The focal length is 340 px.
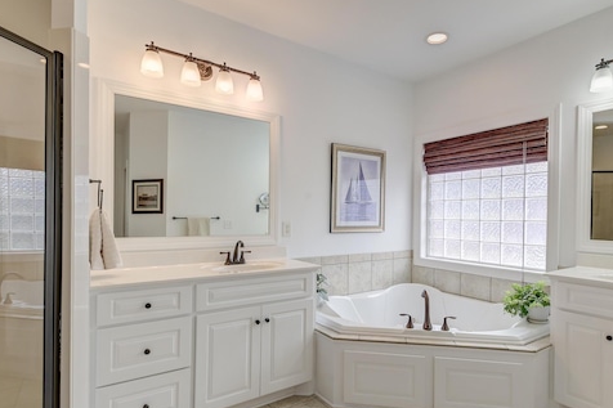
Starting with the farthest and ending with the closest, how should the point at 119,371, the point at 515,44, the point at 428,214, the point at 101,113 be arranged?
1. the point at 428,214
2. the point at 515,44
3. the point at 101,113
4. the point at 119,371

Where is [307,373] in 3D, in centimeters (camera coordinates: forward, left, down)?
(229, -2, 118)

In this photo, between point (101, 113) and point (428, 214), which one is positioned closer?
point (101, 113)

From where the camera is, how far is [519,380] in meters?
1.88

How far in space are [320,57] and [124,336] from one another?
2.51 m

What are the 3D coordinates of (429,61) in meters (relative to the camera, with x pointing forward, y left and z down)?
(3.00, -1.12, -1.28)

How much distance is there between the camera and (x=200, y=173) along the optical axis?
2.47 meters

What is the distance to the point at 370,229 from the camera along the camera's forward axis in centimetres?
319

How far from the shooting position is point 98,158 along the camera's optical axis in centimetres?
214

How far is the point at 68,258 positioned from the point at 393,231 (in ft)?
9.18

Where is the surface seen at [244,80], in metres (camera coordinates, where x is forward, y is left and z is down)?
(2.63, 0.46, -0.93)

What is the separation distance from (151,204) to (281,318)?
114cm

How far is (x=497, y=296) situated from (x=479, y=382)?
1.00m

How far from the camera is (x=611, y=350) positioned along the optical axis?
173 cm

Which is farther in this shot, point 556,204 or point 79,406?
point 556,204

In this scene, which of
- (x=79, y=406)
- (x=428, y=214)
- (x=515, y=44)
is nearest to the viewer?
(x=79, y=406)

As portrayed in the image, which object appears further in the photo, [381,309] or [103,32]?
[381,309]

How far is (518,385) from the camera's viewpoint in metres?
1.89

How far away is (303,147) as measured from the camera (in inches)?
113

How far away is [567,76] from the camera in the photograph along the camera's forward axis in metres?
2.36

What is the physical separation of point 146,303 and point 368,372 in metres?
1.40

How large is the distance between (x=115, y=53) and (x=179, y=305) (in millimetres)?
1586

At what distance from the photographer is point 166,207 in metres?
2.35
